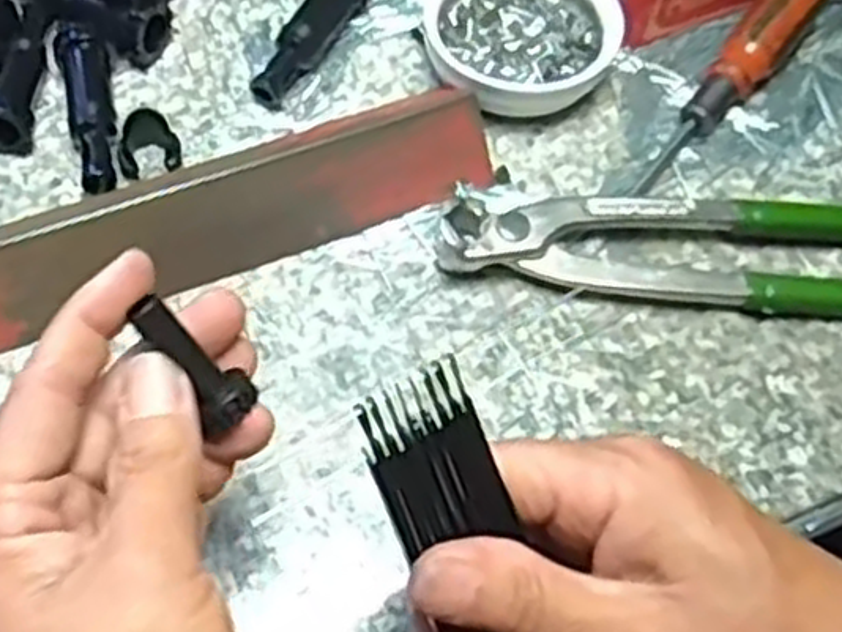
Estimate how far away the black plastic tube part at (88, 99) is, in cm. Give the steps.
Opposite edges: (75, 25), (109, 191)
Actual size ≈ 6.4 cm
Size in pixels = sqrt((109 - 75)^2 + (191 - 25)^2) = 169 px
Focal length ≈ 1090 px
Distance = focal length * actual size / size in pixels = 1090 * 6.4 / 169 = 41.3 cm
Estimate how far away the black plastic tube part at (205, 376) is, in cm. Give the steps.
Opposite edges: (148, 295), (235, 429)
Actual size ≈ 4.0 cm
Size in pixels = sqrt((235 - 148)^2 + (429 - 295)^2) = 160 px
Distance = focal length * actual size / size in pixels = 1090 * 4.0 / 160 = 27.2 cm
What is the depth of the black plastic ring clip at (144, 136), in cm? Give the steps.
Opposite edges: (137, 108), (137, 180)
Actual size ≈ 2.6 cm
Size in pixels = 180 - 108 = 72 px
Distance = focal length * actual size / size in pixels = 1090 * 2.6 / 72 = 39.4 cm
